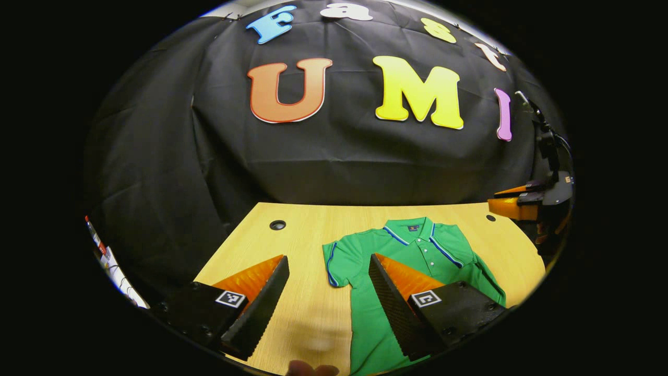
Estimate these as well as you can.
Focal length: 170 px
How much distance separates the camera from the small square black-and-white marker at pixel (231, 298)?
about 5.9 cm
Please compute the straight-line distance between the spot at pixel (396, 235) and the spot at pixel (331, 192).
about 27.6 cm
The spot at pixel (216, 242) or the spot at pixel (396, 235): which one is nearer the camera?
the spot at pixel (396, 235)
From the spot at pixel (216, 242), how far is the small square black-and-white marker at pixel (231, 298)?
about 67.3 cm
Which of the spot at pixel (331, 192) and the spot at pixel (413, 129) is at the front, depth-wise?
the spot at pixel (413, 129)
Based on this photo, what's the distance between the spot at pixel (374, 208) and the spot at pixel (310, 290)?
about 38.9 cm
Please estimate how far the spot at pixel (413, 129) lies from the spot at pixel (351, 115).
about 20.7 cm
